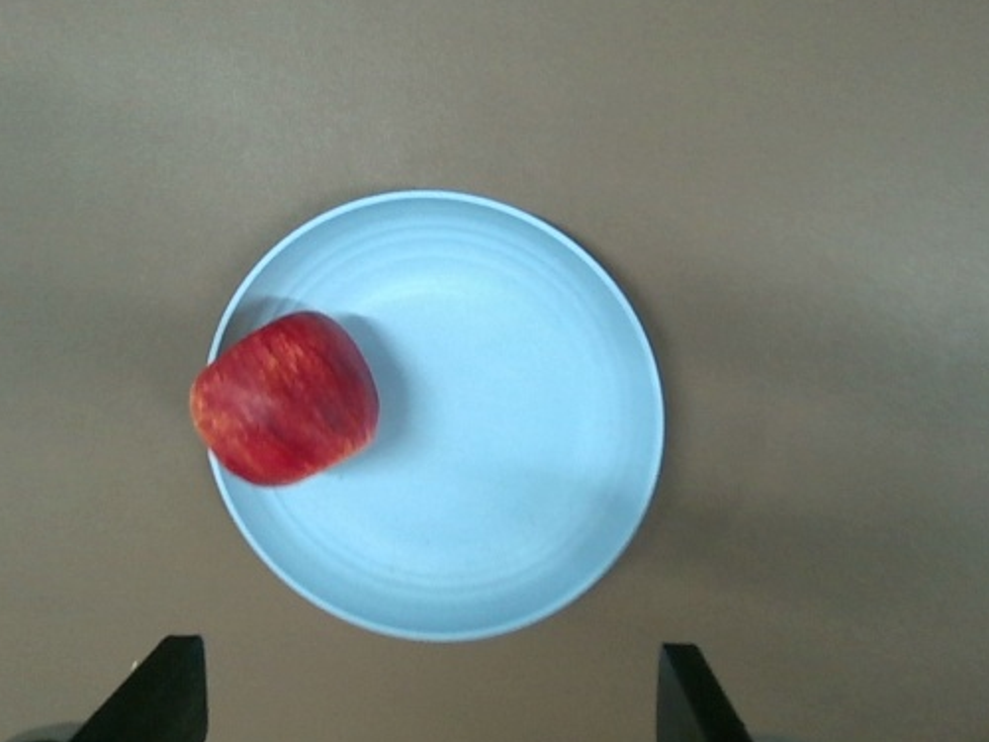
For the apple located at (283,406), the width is 6.9 cm.
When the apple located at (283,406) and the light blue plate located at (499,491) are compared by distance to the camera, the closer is the apple.
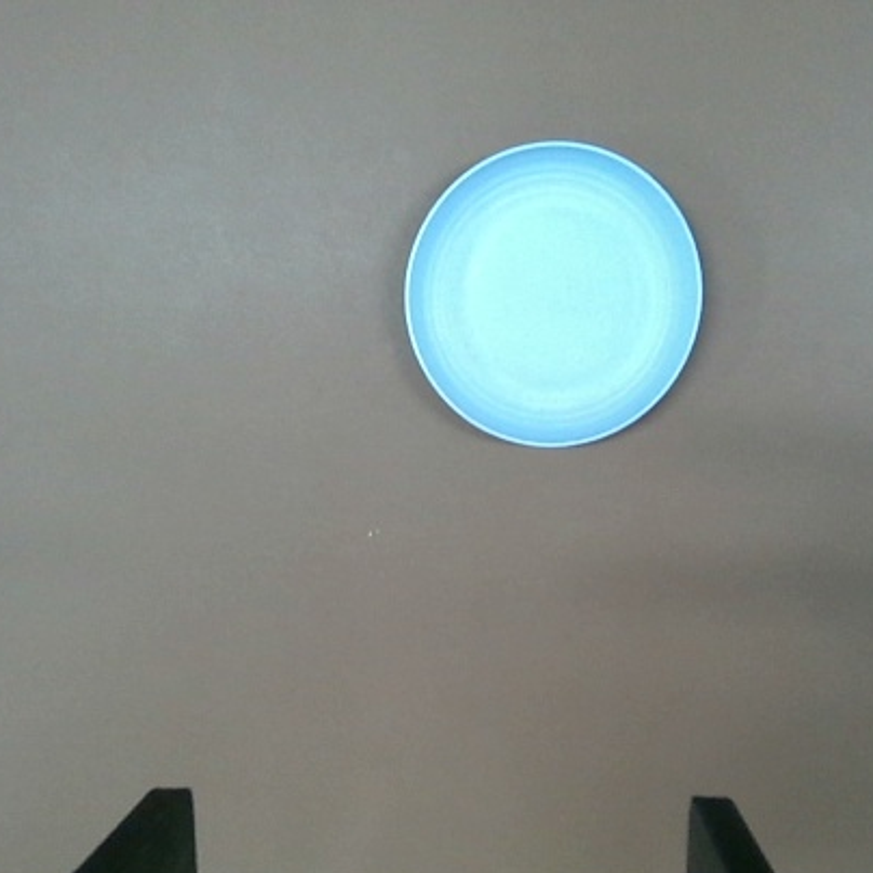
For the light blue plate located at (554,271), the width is 19.9 cm.
